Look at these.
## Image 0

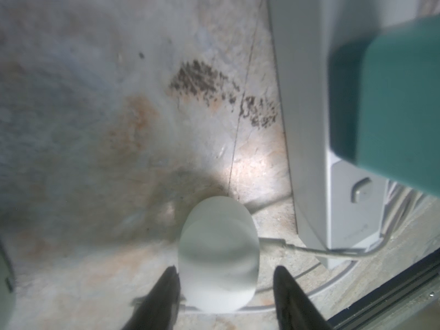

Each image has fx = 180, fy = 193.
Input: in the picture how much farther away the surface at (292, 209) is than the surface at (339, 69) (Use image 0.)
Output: 6.8 cm
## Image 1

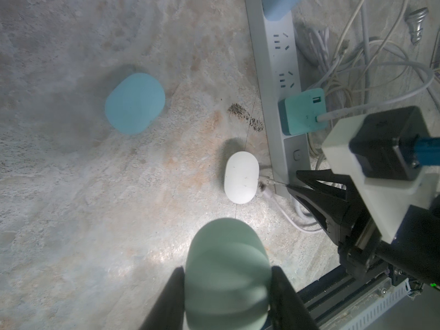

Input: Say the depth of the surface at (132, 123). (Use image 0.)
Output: 8.3 cm
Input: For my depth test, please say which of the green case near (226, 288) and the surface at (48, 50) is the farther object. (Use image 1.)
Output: The surface at (48, 50)
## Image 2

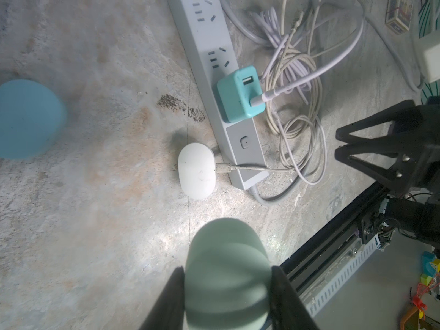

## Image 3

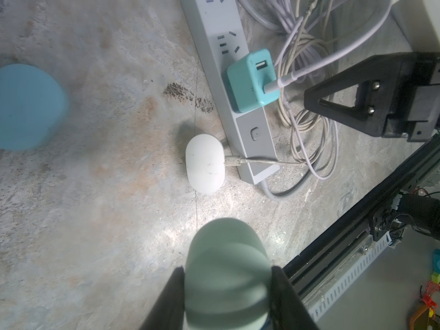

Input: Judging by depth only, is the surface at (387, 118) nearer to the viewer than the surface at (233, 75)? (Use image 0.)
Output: Yes
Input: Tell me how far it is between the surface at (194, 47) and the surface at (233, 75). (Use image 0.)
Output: 2.0 cm
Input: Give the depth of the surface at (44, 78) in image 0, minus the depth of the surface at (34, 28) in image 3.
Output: -8.4 cm
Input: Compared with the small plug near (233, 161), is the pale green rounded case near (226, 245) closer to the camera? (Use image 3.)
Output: Yes
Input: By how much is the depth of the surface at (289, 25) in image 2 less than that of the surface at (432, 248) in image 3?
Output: 26.9 cm
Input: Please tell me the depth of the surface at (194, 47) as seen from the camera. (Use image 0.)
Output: 7.9 cm
